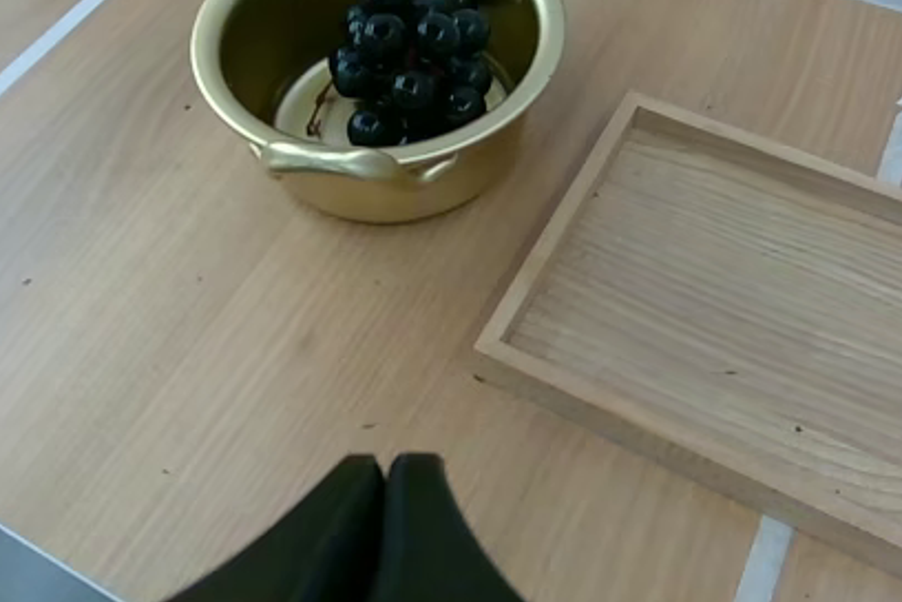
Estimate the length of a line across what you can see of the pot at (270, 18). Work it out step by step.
Physical size: about 14.8 cm
Edge pixels: (225, 119), (563, 31)
Size in pixels = sqrt((563 - 225)^2 + (119 - 31)^2) = 349 px
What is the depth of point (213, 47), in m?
0.379
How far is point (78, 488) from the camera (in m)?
0.340
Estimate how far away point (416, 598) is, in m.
0.076
